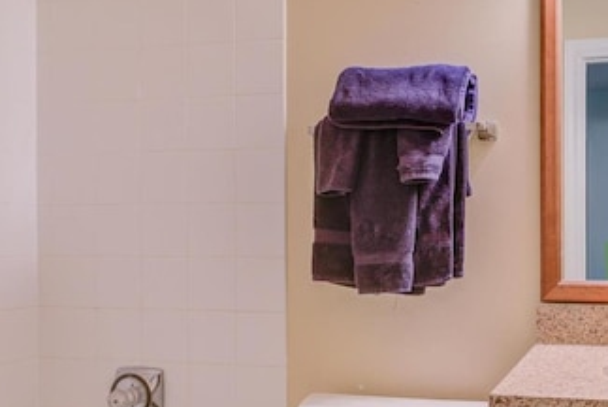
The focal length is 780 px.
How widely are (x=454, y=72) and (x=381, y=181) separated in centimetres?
30

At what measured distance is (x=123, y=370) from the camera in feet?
7.18

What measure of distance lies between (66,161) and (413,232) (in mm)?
1084

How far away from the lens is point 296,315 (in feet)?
6.74

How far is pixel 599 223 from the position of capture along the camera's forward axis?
183cm

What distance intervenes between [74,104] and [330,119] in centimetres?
86

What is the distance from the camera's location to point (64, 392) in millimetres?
2254

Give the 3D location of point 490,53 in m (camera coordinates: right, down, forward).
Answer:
(0.46, -0.37, 1.94)

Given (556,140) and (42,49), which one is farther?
(42,49)

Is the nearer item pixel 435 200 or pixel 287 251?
pixel 435 200

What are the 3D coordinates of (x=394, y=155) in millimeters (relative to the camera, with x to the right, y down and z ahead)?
(203, -106, 1751)

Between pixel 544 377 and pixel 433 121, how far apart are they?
593mm

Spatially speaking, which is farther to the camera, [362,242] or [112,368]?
[112,368]

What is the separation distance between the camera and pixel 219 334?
2.12 m

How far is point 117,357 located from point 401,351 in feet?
2.66

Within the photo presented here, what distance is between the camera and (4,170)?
2207mm

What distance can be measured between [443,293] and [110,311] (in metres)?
0.94

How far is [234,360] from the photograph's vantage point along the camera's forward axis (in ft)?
6.88

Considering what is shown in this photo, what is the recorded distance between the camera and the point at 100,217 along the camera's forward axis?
7.36 feet

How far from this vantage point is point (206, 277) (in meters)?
2.13

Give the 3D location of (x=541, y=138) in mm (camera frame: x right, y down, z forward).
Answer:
(576, -158, 1877)
